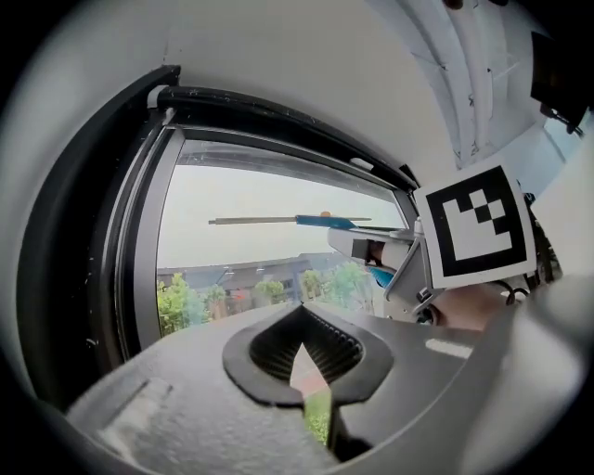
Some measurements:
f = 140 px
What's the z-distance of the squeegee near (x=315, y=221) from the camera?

In this image, the depth of the squeegee near (x=315, y=221) is roughly 7.9in.

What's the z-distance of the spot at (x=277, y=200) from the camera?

In this image, the depth of the spot at (x=277, y=200) is roughly 10.6in.

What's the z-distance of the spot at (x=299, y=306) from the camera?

In this image, the depth of the spot at (x=299, y=306) is roughly 3.8in.

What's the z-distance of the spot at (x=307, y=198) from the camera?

In this image, the depth of the spot at (x=307, y=198) is roughly 12.0in.

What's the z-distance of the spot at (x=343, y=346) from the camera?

In this image, the depth of the spot at (x=343, y=346) is roughly 2.5in.

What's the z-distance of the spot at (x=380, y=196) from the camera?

In this image, the depth of the spot at (x=380, y=196) is roughly 19.0in.

